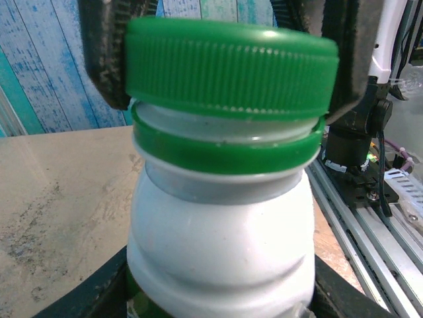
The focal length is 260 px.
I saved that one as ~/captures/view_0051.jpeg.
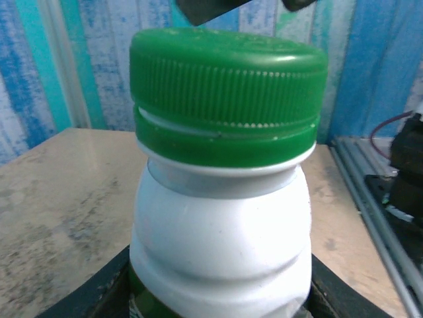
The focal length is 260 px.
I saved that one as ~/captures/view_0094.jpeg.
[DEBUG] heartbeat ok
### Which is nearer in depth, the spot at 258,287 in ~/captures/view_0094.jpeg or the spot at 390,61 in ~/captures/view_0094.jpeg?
spot at 258,287 in ~/captures/view_0094.jpeg

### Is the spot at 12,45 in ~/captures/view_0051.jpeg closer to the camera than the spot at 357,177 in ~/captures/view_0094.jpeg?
No.

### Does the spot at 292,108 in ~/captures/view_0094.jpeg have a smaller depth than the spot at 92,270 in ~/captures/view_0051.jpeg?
Yes.

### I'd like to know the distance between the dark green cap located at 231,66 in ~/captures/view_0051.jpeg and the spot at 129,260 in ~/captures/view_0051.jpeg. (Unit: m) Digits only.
0.053

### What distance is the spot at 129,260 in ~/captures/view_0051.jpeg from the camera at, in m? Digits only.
0.065

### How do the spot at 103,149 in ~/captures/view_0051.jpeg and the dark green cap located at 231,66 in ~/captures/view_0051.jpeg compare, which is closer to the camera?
dark green cap located at 231,66 in ~/captures/view_0051.jpeg

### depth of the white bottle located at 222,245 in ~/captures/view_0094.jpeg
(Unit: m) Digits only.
0.048

